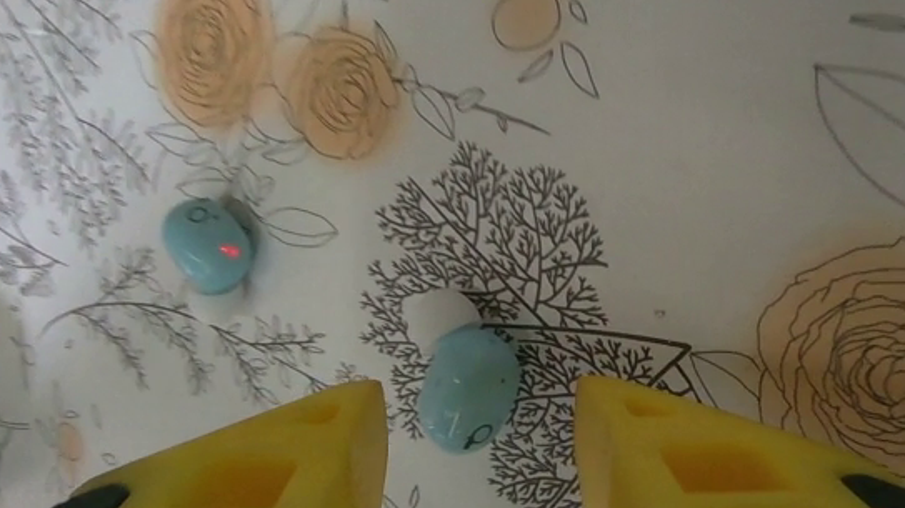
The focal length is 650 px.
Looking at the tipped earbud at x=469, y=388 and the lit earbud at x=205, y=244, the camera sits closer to the tipped earbud.
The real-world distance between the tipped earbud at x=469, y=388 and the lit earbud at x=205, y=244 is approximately 0.067 m.
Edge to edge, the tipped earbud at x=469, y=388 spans 0.016 m.
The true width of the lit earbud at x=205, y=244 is 0.016 m.
